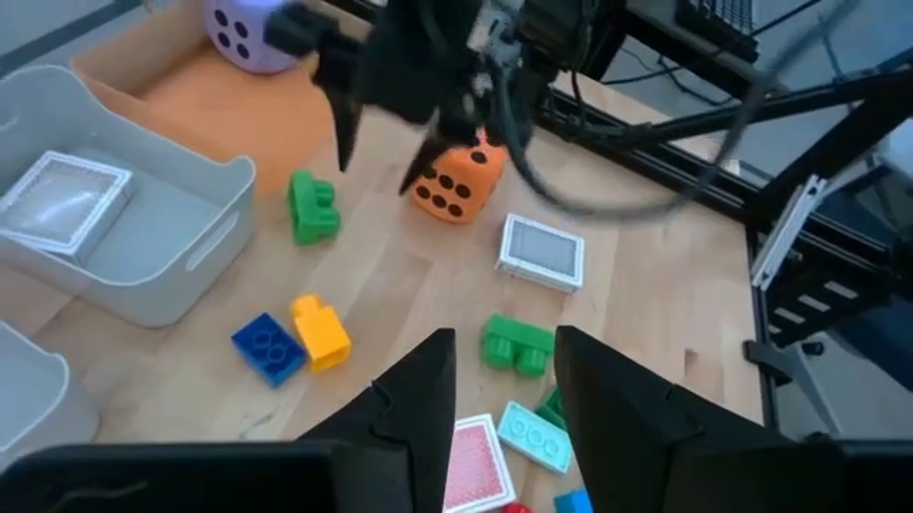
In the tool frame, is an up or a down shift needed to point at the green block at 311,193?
down

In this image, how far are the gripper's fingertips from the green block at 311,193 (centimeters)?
35.7 cm

